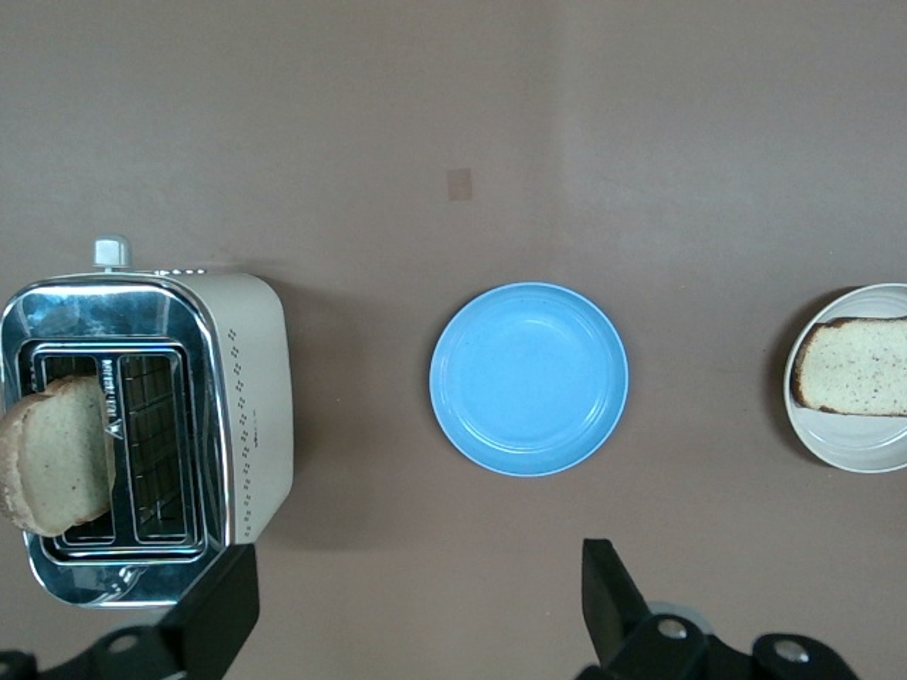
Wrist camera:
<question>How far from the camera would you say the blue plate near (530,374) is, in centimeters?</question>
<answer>Approx. 56.4cm</answer>
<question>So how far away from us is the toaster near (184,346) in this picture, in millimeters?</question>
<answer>Approx. 378mm</answer>
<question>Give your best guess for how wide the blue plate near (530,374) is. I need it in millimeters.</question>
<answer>Approx. 199mm</answer>
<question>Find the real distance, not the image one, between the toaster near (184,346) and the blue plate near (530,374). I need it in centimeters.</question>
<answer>Approx. 32.4cm</answer>
